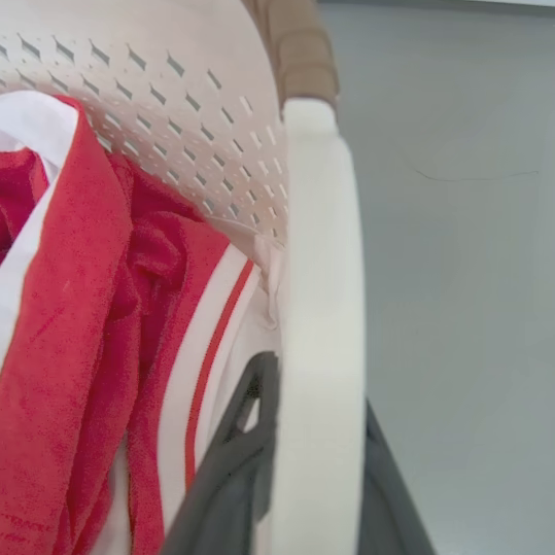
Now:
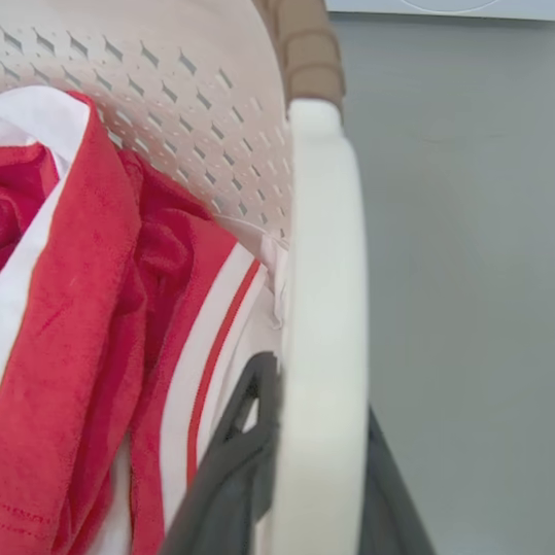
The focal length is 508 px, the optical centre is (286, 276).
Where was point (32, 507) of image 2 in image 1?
moved
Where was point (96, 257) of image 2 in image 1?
moved
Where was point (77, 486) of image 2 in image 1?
moved
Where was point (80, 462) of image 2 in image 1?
moved
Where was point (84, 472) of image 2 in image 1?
moved
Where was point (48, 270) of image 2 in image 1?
moved
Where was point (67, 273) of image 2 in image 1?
moved
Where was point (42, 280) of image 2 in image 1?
moved
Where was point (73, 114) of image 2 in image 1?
moved
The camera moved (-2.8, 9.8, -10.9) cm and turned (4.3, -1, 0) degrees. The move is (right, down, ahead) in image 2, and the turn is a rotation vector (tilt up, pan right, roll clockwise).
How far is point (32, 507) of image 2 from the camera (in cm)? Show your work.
Same point in image 1: it moved, so can't triangulate
Depth by eye ≈ 13.1 cm
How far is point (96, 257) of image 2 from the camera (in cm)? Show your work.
Same point in image 1: it moved, so can't triangulate
Depth by eye ≈ 14.8 cm
